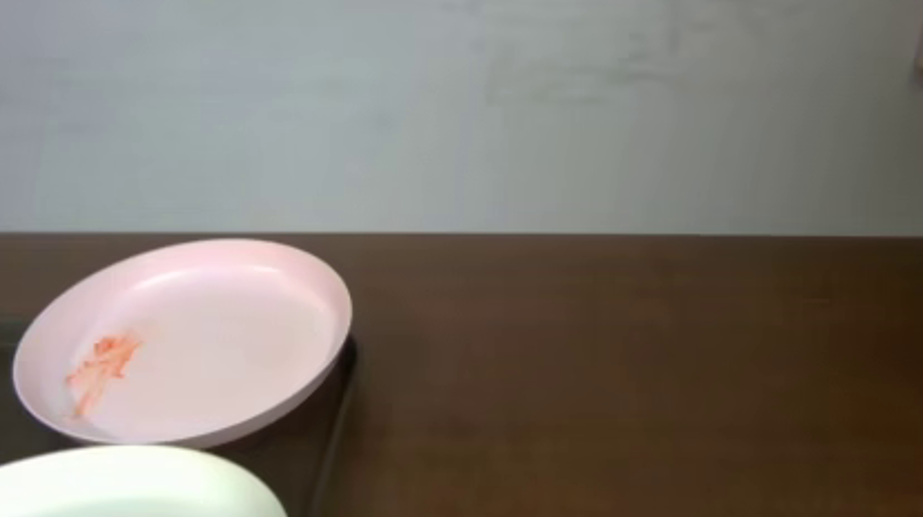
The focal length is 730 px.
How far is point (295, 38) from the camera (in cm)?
53.8
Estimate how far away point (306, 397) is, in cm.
41.6
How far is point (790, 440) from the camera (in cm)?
38.1
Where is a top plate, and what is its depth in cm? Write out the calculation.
Position in the image: (186, 342)
Endpoints: (21, 344), (342, 344)
Size in the image = 342 − 21 = 321 px
Real size ≈ 18.4 cm
Distance from the camera = focal length × real size ÷ size in the image = 730 × 18.4 ÷ 321 = 41.8 cm
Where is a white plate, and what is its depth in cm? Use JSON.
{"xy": [166, 498], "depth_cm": 33.1}
